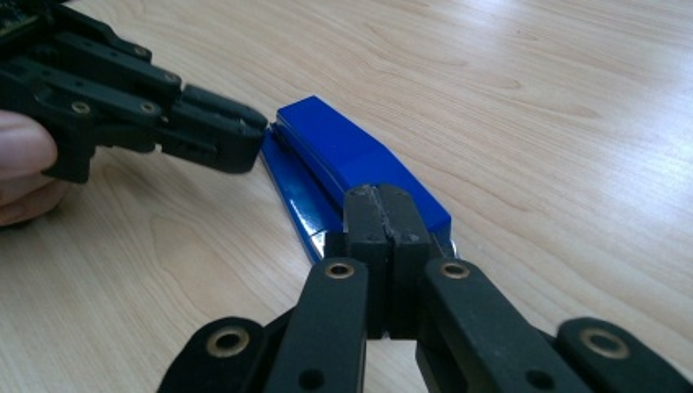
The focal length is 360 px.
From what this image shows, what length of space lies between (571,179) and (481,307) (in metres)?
0.164

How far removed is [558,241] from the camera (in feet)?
0.551

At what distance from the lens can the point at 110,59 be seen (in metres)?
0.154

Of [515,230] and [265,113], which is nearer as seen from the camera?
[515,230]

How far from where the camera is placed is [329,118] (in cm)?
17.4

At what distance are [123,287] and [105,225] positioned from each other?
0.043 metres

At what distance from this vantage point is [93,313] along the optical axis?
0.159 m

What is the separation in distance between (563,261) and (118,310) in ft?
0.668

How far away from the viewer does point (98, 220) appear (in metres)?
0.192

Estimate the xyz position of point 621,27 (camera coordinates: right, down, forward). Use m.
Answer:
(0.218, -0.133, 0.278)

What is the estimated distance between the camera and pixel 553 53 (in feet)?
0.859

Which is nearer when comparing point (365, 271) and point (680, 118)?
point (365, 271)

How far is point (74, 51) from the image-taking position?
0.491 ft

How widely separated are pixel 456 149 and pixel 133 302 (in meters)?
0.185

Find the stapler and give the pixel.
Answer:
[352, 167]

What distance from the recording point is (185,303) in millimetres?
160

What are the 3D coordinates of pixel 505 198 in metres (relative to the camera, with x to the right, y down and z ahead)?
(0.083, 0.002, 0.184)

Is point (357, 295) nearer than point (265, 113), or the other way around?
point (357, 295)
